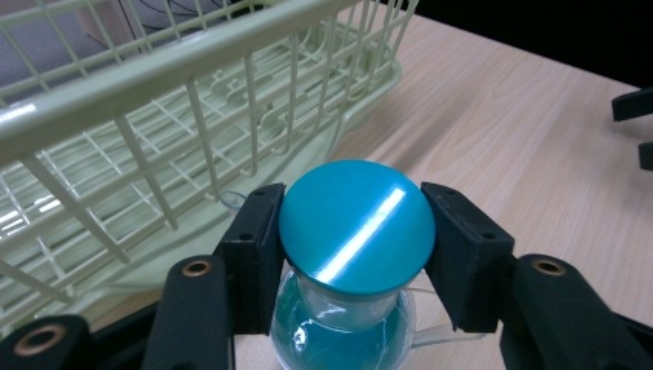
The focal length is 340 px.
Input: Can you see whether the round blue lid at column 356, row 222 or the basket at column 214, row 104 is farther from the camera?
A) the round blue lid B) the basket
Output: B
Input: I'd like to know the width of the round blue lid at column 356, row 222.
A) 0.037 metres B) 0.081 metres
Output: A
